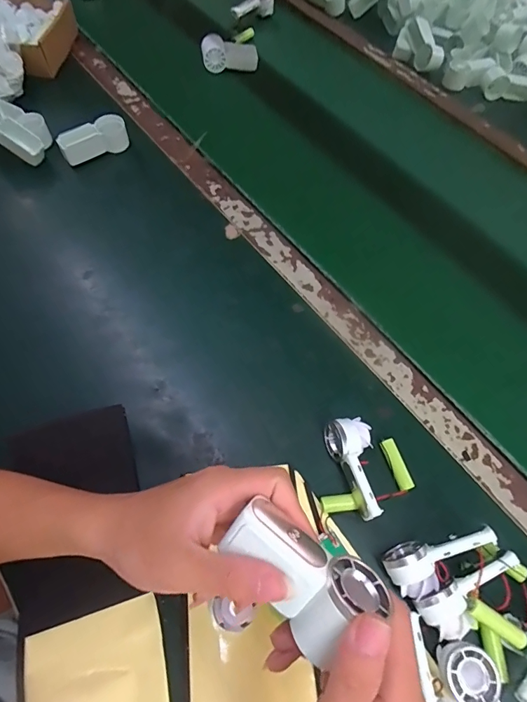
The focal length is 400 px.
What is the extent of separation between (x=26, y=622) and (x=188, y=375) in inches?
9.86

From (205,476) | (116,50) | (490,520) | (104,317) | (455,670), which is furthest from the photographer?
(116,50)

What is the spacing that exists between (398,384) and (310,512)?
0.171 m

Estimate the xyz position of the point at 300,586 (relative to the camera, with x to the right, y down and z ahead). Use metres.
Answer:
(0.020, 0.125, 0.211)

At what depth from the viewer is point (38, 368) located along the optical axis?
44.0 cm

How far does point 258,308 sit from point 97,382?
0.199 m

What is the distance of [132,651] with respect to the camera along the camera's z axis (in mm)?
319

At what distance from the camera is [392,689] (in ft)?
0.652

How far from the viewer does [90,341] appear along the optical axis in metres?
0.452

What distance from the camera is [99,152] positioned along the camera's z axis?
555mm

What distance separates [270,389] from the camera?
1.411ft

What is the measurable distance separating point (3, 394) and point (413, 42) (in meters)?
0.864

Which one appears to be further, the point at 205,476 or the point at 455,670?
the point at 455,670

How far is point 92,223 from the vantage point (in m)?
0.593

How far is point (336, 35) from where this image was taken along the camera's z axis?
2.622ft

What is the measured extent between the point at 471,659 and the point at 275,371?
0.961 ft

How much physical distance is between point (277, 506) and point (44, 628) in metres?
0.245

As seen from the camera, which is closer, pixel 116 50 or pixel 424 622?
pixel 424 622

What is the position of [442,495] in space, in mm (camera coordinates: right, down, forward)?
(176, 143, 391)

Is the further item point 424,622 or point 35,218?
point 35,218

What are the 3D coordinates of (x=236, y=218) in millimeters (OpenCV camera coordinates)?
(-36, -177, 533)

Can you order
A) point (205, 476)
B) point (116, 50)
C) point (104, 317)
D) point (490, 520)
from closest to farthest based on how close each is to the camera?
point (205, 476), point (490, 520), point (104, 317), point (116, 50)

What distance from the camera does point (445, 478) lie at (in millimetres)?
401
